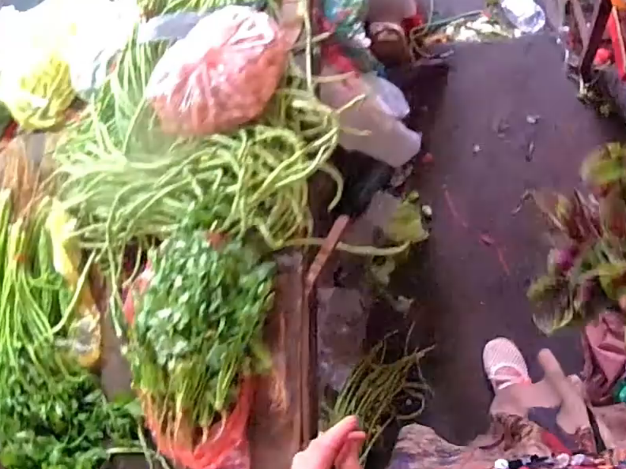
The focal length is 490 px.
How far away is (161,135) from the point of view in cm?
80.5

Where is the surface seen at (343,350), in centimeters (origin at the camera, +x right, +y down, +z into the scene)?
(7.8, 30.8, 126.7)

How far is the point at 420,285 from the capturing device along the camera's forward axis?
1.30 metres

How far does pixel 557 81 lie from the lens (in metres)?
1.22

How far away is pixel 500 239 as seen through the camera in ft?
4.04

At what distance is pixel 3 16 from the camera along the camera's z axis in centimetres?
109.7

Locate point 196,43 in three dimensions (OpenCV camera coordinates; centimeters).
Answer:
(-18.8, -29.9, 71.1)

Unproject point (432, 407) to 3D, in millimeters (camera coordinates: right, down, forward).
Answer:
(322, 485, 1257)

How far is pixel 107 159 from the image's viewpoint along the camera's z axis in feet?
2.66

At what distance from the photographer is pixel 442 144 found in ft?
4.33

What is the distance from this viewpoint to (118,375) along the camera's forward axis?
754mm

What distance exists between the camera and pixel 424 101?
1.34 metres
